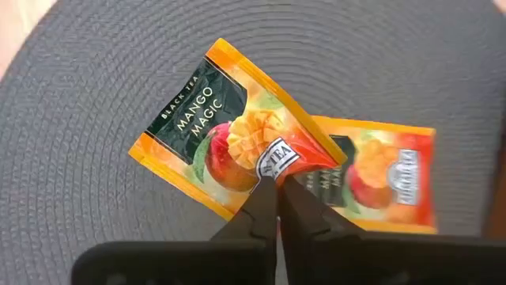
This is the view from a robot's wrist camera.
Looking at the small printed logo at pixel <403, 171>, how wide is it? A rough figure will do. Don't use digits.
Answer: two centimetres
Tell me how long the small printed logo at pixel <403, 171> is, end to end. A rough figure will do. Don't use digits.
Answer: three centimetres
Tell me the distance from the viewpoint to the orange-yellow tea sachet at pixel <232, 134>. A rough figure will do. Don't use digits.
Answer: eleven centimetres
